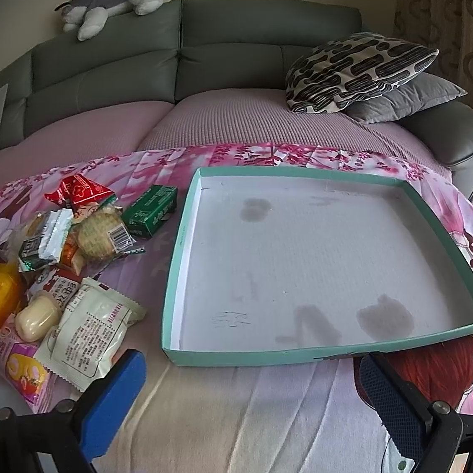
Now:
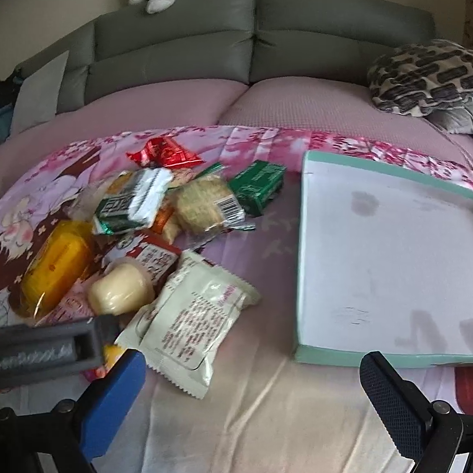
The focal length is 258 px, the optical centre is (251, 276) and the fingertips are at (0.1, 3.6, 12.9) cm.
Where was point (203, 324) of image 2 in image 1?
[96, 338]
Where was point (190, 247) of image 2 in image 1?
[90, 275]
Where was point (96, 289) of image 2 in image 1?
[19, 318]
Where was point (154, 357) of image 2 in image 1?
[62, 368]
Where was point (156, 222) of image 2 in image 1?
[65, 256]
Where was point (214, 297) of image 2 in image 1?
[104, 315]
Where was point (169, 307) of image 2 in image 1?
[69, 326]
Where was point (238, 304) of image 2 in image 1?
[124, 320]
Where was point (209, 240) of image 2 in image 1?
[106, 266]
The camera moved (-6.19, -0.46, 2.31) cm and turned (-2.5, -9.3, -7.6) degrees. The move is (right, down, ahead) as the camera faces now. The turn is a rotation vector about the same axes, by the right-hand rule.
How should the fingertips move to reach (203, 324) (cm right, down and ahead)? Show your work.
Same point in image 1: (96, 338)
Lens distortion: too large to triangulate
Estimated depth ~ 15.9 cm
Right of the camera = (x - centre x) * depth / focal length = (203 - 251) * 15.9 / 258 = -3.0 cm
Down from the camera = (y - centre y) * depth / focal length = (324 - 276) * 15.9 / 258 = 3.0 cm
Offset = (right, down, depth) - fingertips = (-3.0, 3.0, 15.9) - (0.1, 3.6, 12.9) = (-3.1, -0.6, 3.0) cm
Between the fingers? no
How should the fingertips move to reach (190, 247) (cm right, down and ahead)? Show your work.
Same point in image 1: (90, 275)
Lens distortion: too large to triangulate
Estimated depth ~ 20.5 cm
Right of the camera = (x - centre x) * depth / focal length = (190 - 251) * 20.5 / 258 = -4.8 cm
Down from the camera = (y - centre y) * depth / focal length = (247 - 276) * 20.5 / 258 = -2.3 cm
Offset = (right, down, depth) - fingertips = (-4.8, -2.3, 20.5) - (0.1, 3.6, 12.9) = (-4.9, -5.9, 7.6) cm
Between the fingers? no
